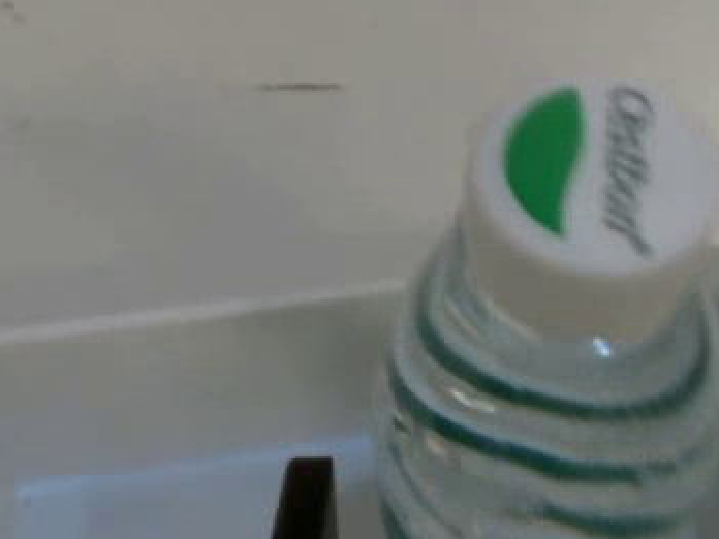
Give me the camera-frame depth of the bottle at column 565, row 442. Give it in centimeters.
18.4 cm

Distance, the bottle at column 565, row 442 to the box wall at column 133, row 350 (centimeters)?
12.4 cm

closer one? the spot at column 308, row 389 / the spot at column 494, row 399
the spot at column 494, row 399

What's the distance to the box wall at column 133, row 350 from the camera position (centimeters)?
27.8 cm

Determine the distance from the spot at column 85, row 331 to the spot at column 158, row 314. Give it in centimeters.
1.6 cm

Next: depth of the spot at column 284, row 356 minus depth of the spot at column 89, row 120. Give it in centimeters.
-11.2 cm

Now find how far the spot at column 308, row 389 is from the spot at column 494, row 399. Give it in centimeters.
13.1 cm

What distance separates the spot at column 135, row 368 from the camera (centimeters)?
28.5 cm

